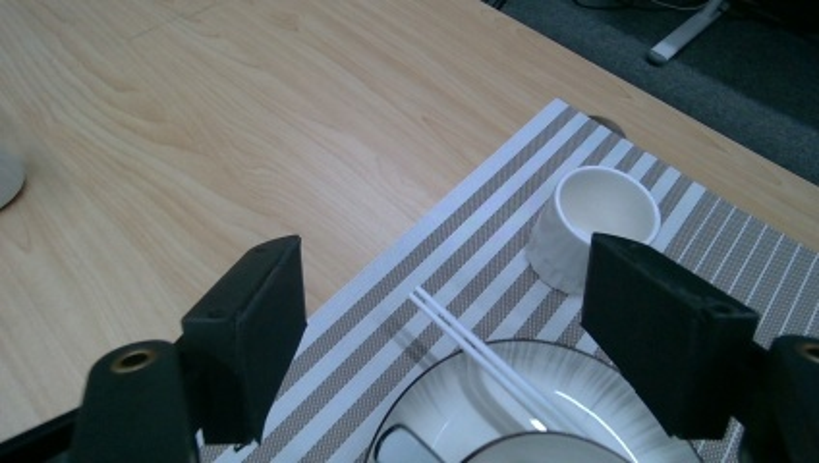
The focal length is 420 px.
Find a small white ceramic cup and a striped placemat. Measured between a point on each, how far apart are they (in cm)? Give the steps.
Small white ceramic cup: at (601, 201), depth ≈ 27.7 cm
Striped placemat: at (371, 344), depth ≈ 26.9 cm
Difference across the image ≈ 17.7 cm
Depth difference = 27.7 - 26.9 = 0.8 cm
Straight-line distance = sqrt(difference across the image^2 + depth difference^2) = sqrt(17.7^2 + 0.8^2) = 17.7 cm
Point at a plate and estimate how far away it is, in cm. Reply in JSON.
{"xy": [456, 409], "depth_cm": 24.3}
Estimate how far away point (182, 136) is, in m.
0.349
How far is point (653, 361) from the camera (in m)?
0.076
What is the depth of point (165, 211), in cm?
31.1
